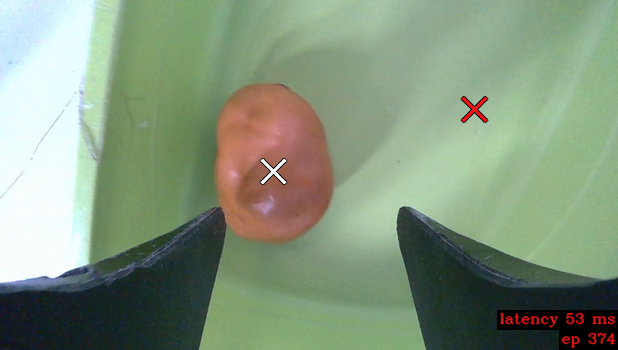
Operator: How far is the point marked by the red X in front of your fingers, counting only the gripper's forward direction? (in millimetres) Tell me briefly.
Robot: 91mm in the pointing direction.
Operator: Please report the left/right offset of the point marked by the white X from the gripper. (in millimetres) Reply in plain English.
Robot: 18mm to the left to line up with the point marked by the white X.
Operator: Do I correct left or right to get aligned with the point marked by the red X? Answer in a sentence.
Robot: It's right for the point marked by the red X.
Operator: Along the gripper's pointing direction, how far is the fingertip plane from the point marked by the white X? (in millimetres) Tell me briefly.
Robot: It's 18mm.
